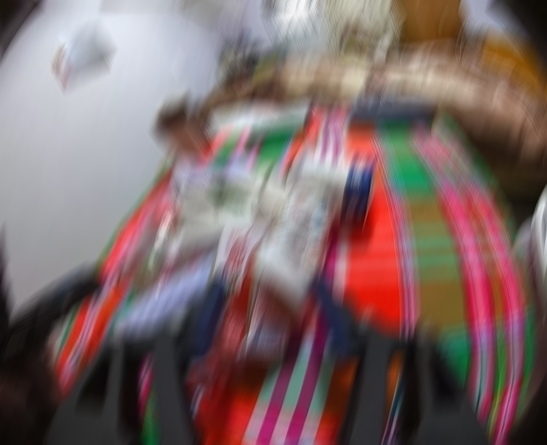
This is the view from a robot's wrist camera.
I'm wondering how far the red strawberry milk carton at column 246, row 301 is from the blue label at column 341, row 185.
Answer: 10.2 cm
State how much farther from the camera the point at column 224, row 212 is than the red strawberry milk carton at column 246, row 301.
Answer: 5.5 cm
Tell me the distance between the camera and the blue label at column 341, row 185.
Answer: 14.2 cm
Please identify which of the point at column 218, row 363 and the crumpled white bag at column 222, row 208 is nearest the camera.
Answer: the point at column 218, row 363
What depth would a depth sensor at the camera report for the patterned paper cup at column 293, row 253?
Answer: 10.7 cm
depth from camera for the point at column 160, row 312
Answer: 11.8 cm
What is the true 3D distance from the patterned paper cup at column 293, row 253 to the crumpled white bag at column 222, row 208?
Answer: 7.4 cm
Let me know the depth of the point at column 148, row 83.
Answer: 109.7 cm
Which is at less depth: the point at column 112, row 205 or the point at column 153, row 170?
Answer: the point at column 112, row 205
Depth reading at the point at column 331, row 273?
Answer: 14.6 cm
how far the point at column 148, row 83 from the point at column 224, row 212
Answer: 164.1 cm
